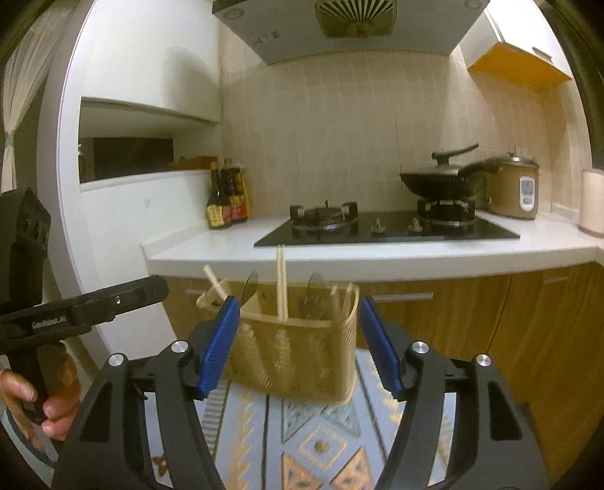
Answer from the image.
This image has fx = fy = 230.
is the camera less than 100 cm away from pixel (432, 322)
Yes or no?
yes

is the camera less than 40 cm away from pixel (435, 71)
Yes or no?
no

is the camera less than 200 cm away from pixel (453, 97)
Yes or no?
yes

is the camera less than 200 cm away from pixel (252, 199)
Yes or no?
yes

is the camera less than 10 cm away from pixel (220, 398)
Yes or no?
no

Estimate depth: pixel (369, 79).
about 77.6 cm

